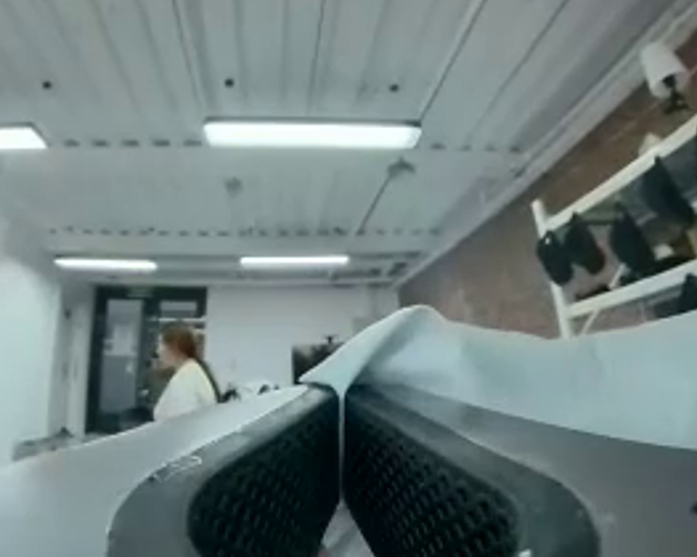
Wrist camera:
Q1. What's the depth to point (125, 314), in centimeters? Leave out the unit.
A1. 520.3

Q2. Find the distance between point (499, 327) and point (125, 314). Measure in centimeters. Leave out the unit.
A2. 468.9

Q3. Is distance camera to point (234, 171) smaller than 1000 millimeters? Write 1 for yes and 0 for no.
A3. 0

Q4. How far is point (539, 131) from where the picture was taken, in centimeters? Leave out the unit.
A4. 283.4

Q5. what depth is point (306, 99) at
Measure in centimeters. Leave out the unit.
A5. 228.3

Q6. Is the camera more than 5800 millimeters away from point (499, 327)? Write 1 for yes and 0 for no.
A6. 0

